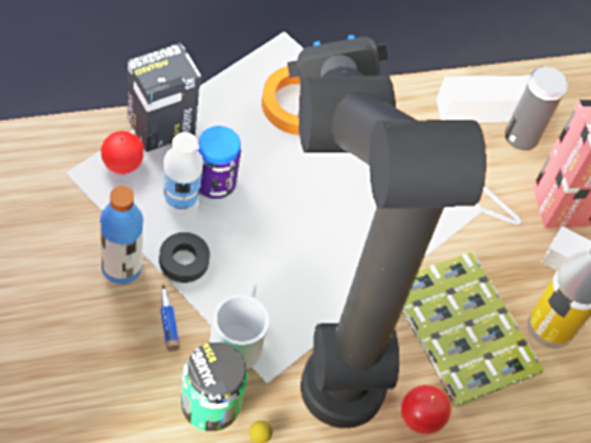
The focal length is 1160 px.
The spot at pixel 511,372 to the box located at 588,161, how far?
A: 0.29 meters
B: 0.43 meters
A
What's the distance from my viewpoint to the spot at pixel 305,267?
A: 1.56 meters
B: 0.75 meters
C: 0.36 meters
A
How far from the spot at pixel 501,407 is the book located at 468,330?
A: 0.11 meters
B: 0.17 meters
A
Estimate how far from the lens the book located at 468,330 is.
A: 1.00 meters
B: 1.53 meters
B
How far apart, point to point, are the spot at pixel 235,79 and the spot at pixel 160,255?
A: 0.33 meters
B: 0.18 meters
A
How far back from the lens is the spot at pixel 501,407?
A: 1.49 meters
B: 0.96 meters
A
